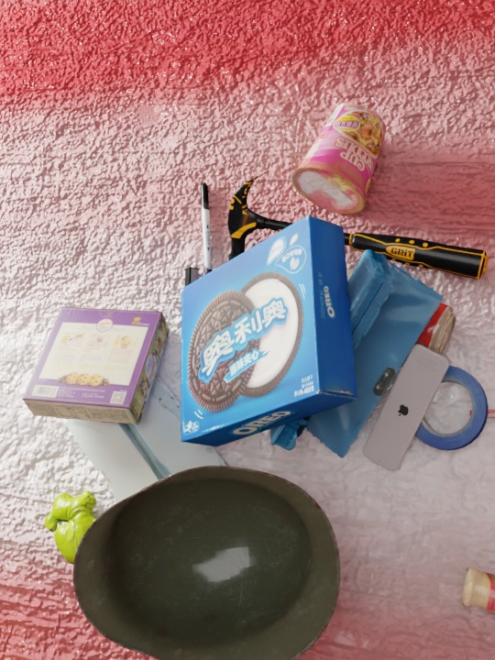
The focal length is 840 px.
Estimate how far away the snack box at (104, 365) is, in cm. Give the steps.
Edges: (35, 367), (159, 367)
True size parallel to the image plane ≈ 15.3 cm
Apparent size = 159 − 35 = 124 px
Distance = focal length × true size / apparent size = 840 × 15.3 / 124 = 103.6 cm
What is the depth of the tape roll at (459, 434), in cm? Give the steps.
Edges: (471, 374), (434, 448)
True size parallel to the image plane ≈ 9.3 cm
Apparent size = √((471 − 434)² + (448 − 374)²) = 83 px
Distance = focal length × true size / apparent size = 840 × 9.3 / 83 = 94.1 cm
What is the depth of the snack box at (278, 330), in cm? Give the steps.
Edges: (338, 226), (184, 441)
True size parallel to the image plane ≈ 29.0 cm
Apparent size = √((338 − 184)² + (441 − 226)²) = 264 px
Distance = focal length × true size / apparent size = 840 × 29.0 / 264 = 92.3 cm
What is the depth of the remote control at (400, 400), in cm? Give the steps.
Edges: (431, 349), (376, 463)
True size parallel to the image plane ≈ 14.2 cm
Apparent size = √((431 − 376)² + (463 − 349)²) = 127 px
Distance = focal length × true size / apparent size = 840 × 14.2 / 127 = 93.9 cm
